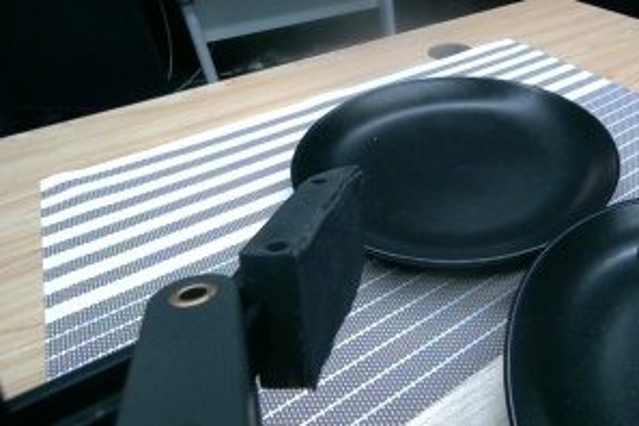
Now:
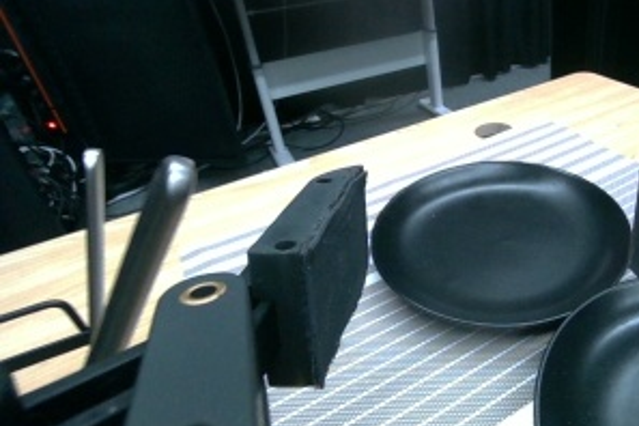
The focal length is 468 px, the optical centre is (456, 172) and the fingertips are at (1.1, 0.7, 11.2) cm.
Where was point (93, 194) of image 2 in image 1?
out of view
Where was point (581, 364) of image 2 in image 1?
[565, 308]
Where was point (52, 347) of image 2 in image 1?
out of view
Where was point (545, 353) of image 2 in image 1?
[517, 295]
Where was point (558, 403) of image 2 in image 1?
[535, 358]
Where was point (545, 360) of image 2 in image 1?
[517, 304]
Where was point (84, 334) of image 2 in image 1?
out of view
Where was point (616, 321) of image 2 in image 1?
[605, 253]
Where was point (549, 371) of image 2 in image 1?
[523, 318]
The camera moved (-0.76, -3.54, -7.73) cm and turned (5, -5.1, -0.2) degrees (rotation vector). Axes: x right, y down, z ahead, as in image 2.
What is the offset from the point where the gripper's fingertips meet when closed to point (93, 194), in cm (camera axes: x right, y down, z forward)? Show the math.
In image 1: out of view, so can't triangulate
Depth by eye ≈ 16.1 cm
Right of the camera = (x − centre x) × depth / focal length = (93 − 456) × 16.1 / 468 = -12.5 cm
Down from the camera = (y − centre y) × depth / focal length = (194 − 172) × 16.1 / 468 = 0.8 cm
From the fingertips = (right, down, depth) − fingertips = (-12.5, 0.8, 16.1) − (1.1, 0.7, 11.2) = (-13.6, 0.1, 4.9) cm
Would the fingertips close on that exact spot? no
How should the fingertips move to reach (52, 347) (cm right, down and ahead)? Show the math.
In image 1: out of view, so can't triangulate
Depth by eye ≈ 16.9 cm
Right of the camera = (x − centre x) × depth / focal length = (52 − 456) × 16.9 / 468 = -14.6 cm
Down from the camera = (y − centre y) × depth / focal length = (347 − 172) × 16.9 / 468 = 6.3 cm
From the fingertips = (right, down, depth) − fingertips = (-14.6, 6.3, 16.9) − (1.1, 0.7, 11.2) = (-15.7, 5.6, 5.7) cm
Would the fingertips close on that exact spot? no
